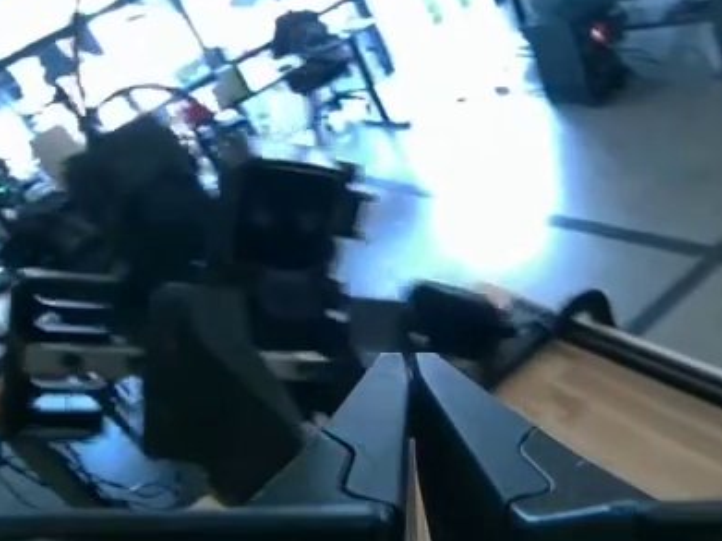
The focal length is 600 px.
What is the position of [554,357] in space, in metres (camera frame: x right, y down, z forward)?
(0.221, 0.099, 0.683)

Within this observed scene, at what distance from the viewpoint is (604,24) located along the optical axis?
326.6cm

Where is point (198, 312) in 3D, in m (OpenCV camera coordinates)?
(-0.051, 0.013, 0.189)

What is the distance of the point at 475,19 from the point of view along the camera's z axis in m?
4.832

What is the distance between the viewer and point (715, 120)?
2.684 metres

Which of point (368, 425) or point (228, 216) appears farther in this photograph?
point (228, 216)

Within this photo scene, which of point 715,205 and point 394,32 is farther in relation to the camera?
point 394,32

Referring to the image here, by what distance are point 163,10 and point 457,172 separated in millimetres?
2442

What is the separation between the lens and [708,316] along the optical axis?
176.5 centimetres

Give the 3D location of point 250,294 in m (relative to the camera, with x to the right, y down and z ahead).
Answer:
(-0.043, 0.009, 0.233)

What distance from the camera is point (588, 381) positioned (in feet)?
2.075

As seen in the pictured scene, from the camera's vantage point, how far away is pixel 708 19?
2.981 meters

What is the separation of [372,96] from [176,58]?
1.519m

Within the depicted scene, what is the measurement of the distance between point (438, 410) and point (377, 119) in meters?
5.051

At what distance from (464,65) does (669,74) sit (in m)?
1.806

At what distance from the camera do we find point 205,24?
435.1 centimetres

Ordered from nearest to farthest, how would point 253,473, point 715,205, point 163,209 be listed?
point 253,473 → point 163,209 → point 715,205

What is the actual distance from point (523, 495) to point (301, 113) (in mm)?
4842

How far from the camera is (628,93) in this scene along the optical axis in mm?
3304

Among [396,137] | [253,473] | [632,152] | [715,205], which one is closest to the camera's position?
[253,473]

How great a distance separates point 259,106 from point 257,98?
0.182 feet

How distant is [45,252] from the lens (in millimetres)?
493

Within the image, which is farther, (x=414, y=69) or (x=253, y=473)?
(x=414, y=69)
